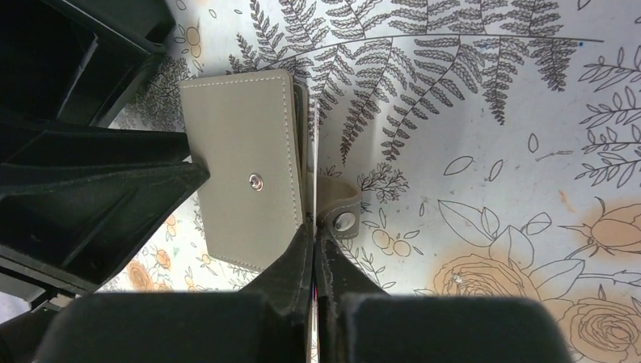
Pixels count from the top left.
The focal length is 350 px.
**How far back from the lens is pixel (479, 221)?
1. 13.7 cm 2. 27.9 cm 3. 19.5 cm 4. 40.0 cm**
1. 13.7 cm

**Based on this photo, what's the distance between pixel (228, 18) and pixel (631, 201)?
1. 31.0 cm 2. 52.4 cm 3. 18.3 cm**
3. 18.3 cm

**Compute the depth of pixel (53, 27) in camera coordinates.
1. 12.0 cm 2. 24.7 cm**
2. 24.7 cm

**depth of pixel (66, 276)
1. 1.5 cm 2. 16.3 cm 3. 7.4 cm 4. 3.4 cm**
2. 16.3 cm

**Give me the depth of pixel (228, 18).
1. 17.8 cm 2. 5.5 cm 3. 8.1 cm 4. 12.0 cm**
1. 17.8 cm

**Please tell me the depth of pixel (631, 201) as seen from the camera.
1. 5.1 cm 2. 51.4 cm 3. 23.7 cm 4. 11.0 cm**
4. 11.0 cm

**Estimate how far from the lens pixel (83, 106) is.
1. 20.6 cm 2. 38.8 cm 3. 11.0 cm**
1. 20.6 cm

